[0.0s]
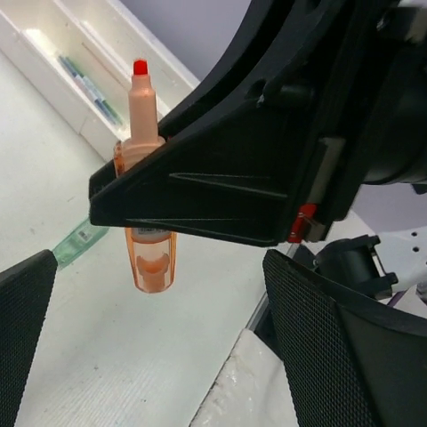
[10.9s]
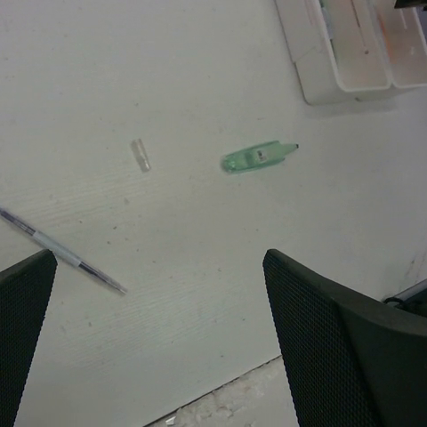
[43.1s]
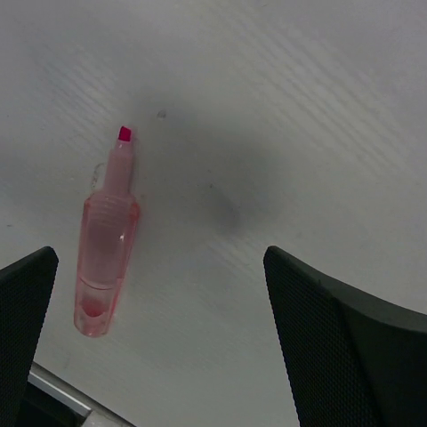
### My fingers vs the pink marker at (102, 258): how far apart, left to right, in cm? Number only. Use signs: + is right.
-2.9

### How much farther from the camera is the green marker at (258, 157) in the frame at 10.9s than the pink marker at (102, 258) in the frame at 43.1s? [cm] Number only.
22.4

